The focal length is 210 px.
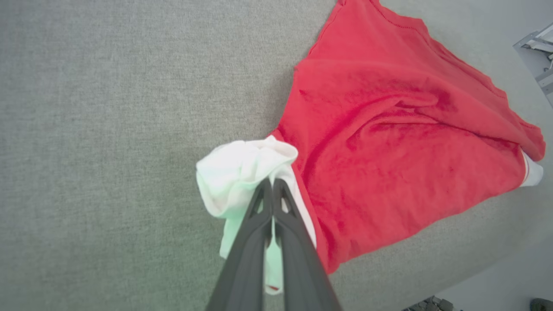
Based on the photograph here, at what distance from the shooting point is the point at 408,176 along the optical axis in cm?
19.1

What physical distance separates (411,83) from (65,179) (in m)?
0.28

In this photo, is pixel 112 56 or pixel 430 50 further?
pixel 430 50

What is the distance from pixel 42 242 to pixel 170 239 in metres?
0.07

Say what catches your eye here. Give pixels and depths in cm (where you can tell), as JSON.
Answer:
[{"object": "floor", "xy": [509, 280]}, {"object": "garment", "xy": [389, 143], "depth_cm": 19.7}]

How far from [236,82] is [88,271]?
6.36 inches

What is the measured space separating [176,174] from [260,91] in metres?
0.09

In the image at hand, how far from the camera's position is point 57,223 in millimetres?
122

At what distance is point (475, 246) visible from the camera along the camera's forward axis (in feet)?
0.70

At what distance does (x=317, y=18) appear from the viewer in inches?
8.78

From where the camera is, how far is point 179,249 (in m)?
0.14

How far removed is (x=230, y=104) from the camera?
0.551 ft

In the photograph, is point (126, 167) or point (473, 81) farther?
point (473, 81)

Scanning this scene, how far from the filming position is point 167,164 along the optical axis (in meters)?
0.15

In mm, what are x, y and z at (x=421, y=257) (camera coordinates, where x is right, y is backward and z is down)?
(138, -196, 103)

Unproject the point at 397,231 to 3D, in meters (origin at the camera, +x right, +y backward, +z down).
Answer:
(0.101, -0.173, 0.068)

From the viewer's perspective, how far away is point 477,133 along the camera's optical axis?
224mm
